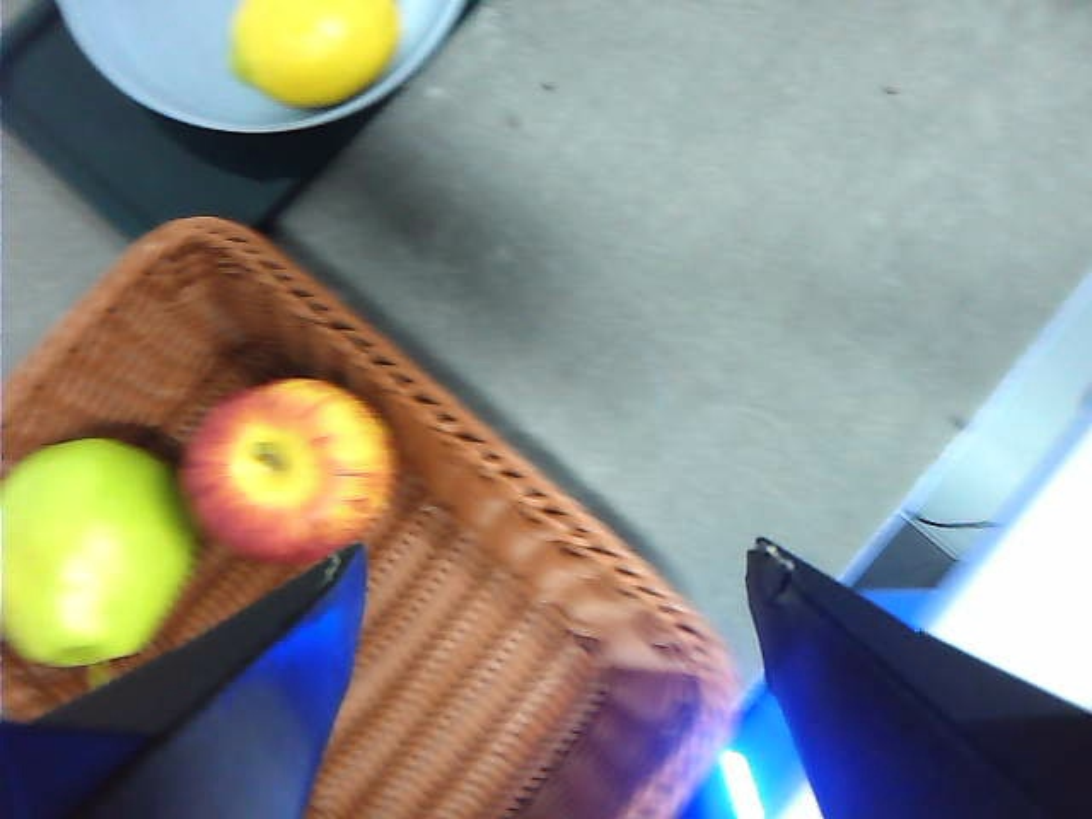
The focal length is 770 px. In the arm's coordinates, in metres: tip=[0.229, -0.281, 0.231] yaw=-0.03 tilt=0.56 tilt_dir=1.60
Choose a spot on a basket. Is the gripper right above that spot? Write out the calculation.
Basket: pixel (514, 565)
Where the gripper would land: (578, 566)
Error right in the image ≈ -0.028 m
Error up in the image ≈ 0.000 m
Image right, in the arm's axes = (cos(yaw), sin(yaw)) = (cos(-0.03), sin(-0.03)) = (1.000, -0.030)
Image up, in the arm's axes = (-sin(yaw), cos(yaw)) = (0.030, 1.000)
Move = error right · image right + error up · image up = -0.028 · (1.000, -0.030) + 0.000 · (0.030, 1.000) = (-0.028, 0.001) m
New position = tip + move = (0.229, -0.281) + (-0.028, 0.001) = (0.201, -0.280) m
Length of the move = √((-0.028)² + 0.001²) = 0.028 m
Lined up (within 0.02 m)? 0.028 ≥ 0.02, so no
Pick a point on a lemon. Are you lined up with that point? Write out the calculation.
Lemon: pixel (316, 41)
Where the gripper would land: (578, 566)
Error right in the image ≈ -0.109 m
Error up in the image ≈ 0.222 m
Image right, in the arm's axes = (cos(yaw), sin(yaw)) = (cos(-0.03), sin(-0.03)) = (1.000, -0.030)
Image up, in the arm's axes = (-sin(yaw), cos(yaw)) = (0.030, 1.000)
Move = error right · image right + error up · image up = -0.109 · (1.000, -0.030) + 0.222 · (0.030, 1.000) = (-0.102, 0.225) m
New position = tip + move = (0.229, -0.281) + (-0.102, 0.225) = (0.127, -0.056) m
Length of the move = √((-0.102)² + 0.225²) = 0.247 m
Lined up (within 0.02 m)? 0.247 ≥ 0.02, so no
